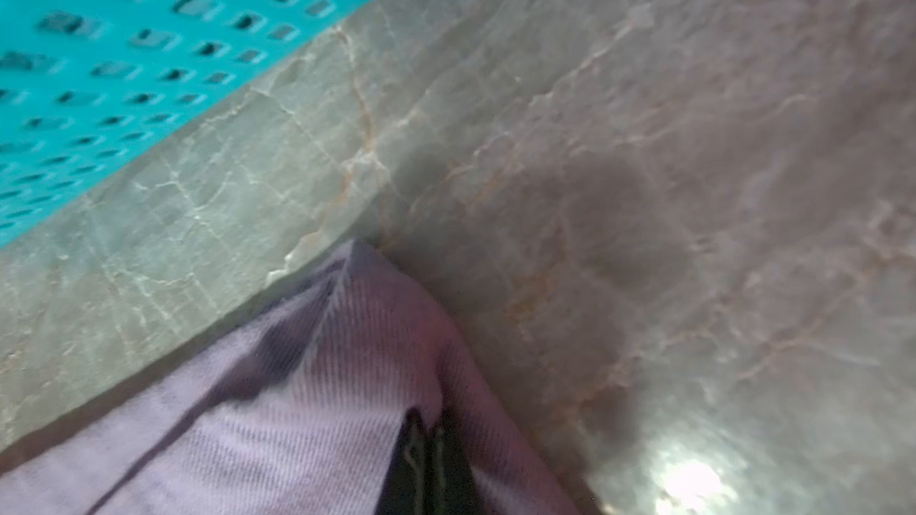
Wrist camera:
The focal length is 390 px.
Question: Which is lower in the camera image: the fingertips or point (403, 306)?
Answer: The fingertips.

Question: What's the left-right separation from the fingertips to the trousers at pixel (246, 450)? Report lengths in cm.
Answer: Left: 5.7 cm.

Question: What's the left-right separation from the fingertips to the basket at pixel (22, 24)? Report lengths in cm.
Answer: Left: 5.5 cm.

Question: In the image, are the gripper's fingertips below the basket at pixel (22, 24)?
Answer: Yes.

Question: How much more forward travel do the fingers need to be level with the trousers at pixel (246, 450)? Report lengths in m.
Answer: About 0.017 m.

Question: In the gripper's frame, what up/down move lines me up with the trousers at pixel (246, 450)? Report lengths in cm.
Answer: Down: 3.0 cm.

